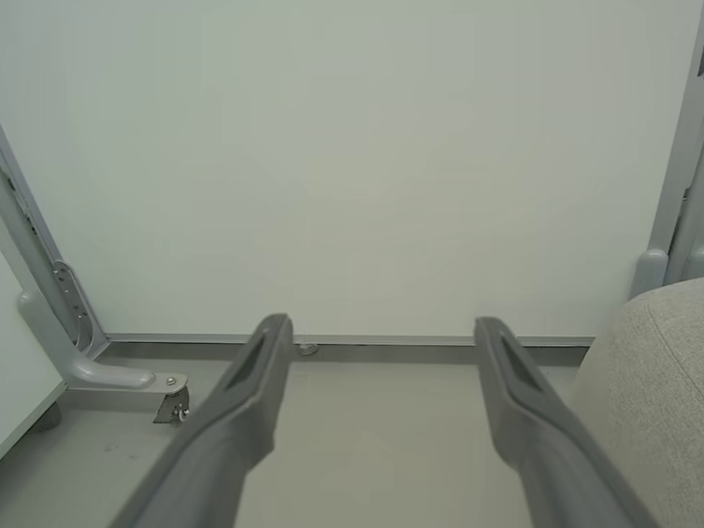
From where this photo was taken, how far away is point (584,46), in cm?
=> 54.3 cm
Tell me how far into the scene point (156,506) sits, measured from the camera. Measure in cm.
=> 6.3 cm
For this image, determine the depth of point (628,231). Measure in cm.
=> 63.4 cm
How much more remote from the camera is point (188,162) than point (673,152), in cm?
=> 11.7 cm
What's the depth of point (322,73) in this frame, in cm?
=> 60.9 cm
